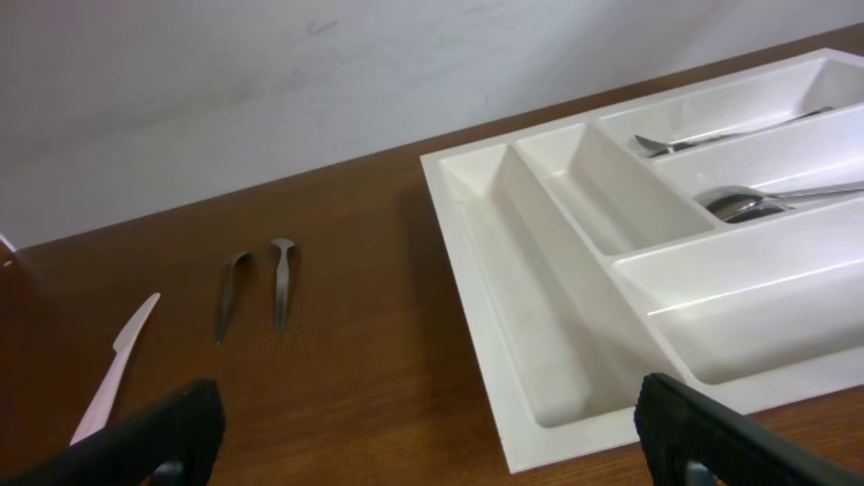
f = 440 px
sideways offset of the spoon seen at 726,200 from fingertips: 24 centimetres to the right
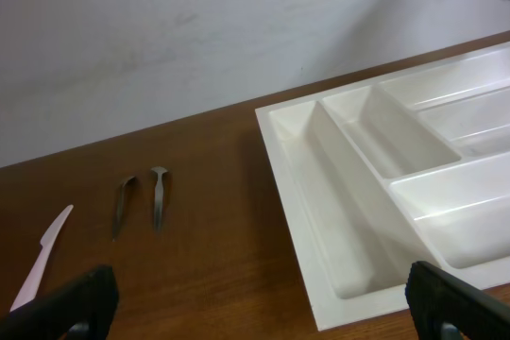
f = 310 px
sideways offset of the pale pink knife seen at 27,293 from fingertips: 26 centimetres to the left
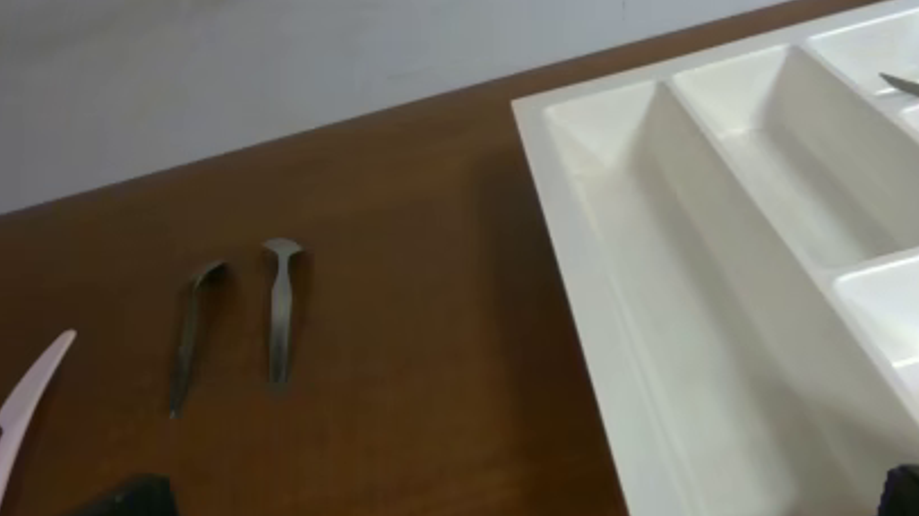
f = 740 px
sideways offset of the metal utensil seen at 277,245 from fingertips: 17 centimetres to the left
